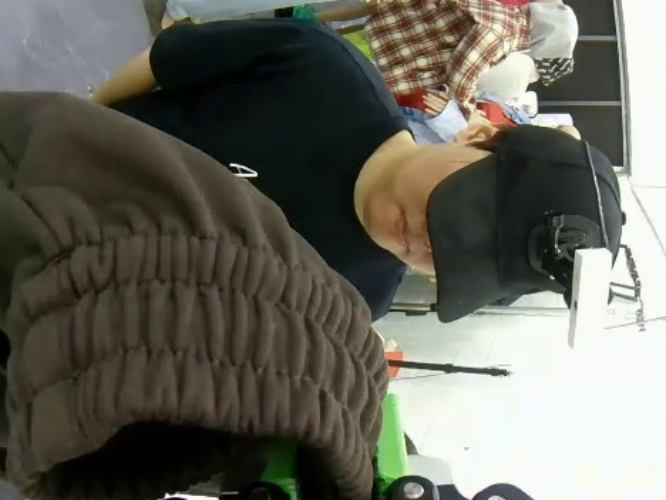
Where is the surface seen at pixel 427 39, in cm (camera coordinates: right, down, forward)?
(34.3, -79.4, 181.5)

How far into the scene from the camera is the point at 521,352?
274.9cm

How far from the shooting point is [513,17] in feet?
5.731

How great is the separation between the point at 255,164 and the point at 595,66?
5021 millimetres

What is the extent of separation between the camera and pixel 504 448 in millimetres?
2176

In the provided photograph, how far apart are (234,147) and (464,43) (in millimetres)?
1361

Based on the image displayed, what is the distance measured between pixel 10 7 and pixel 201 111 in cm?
143.0

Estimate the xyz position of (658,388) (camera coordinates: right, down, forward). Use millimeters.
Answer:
(1661, 680, 2215)

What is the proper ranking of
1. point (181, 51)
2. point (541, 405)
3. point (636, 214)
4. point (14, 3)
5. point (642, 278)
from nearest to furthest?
point (181, 51)
point (14, 3)
point (541, 405)
point (642, 278)
point (636, 214)

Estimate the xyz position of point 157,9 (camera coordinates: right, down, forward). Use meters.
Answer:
(-0.799, -1.097, 2.090)

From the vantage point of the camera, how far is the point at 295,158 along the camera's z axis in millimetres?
578

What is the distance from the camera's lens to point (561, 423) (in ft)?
7.222

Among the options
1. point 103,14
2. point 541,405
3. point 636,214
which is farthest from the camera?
point 636,214

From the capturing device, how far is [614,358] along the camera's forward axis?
8.208ft

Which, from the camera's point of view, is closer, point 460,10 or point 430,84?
point 460,10

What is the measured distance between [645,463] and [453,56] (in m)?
1.871

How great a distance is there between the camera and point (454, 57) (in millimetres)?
1705

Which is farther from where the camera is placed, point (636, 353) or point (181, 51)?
point (636, 353)

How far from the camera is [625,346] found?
2.557 meters

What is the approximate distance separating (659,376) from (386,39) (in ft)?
7.027

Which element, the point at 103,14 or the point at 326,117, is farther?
the point at 103,14

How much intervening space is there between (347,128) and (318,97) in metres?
0.050

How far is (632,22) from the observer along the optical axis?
12.828 feet
